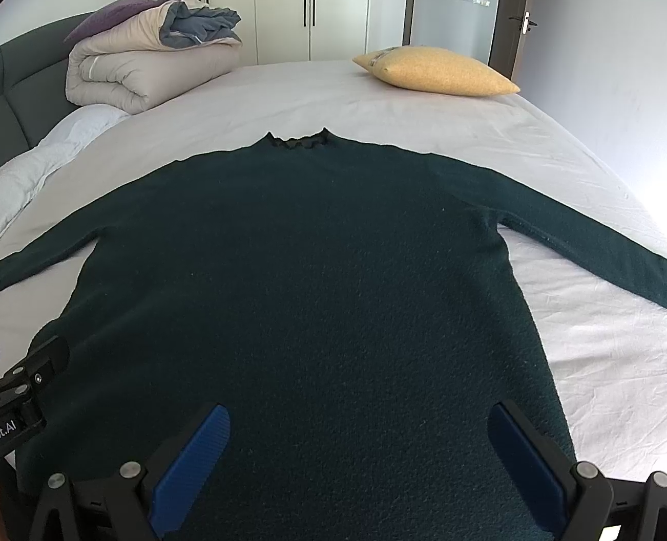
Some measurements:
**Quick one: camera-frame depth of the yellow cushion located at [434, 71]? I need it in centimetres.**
75.2 centimetres.

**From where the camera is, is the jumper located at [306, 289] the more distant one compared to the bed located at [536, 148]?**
No.

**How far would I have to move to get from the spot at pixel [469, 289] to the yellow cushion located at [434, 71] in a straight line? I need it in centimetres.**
78.8 centimetres.

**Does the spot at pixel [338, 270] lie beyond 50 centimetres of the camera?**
No.

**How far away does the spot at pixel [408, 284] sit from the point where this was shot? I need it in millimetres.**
274 millimetres.

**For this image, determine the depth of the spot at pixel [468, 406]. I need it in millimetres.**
196 millimetres.

